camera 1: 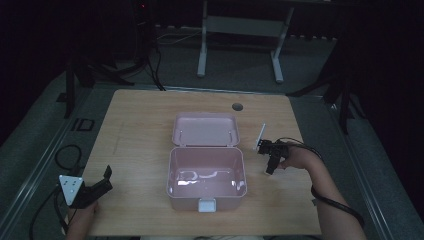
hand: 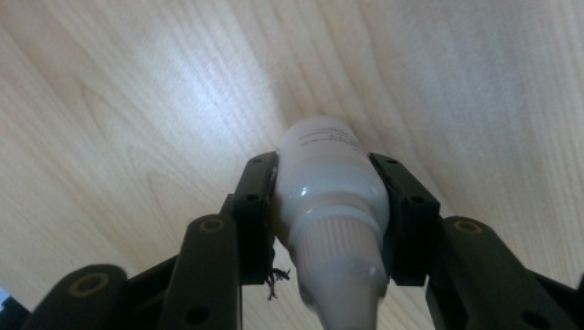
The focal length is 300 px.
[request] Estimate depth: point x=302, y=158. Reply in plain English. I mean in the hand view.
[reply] About 8.3 centimetres.
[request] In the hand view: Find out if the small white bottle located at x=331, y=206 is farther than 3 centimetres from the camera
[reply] yes
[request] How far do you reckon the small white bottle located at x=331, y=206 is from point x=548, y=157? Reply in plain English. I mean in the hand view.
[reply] Straight line: 12.4 centimetres.
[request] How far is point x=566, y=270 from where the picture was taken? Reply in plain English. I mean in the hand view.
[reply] It's roughly 15.8 centimetres from the lens.
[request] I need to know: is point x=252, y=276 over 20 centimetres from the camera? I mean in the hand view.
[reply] no
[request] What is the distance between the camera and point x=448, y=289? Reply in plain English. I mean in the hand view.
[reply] Looks like 6.6 centimetres.
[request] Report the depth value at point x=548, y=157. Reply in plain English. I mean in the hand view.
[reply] Roughly 13.3 centimetres from the viewpoint.
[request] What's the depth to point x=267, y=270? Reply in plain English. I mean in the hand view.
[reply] Estimated at 8.0 centimetres.
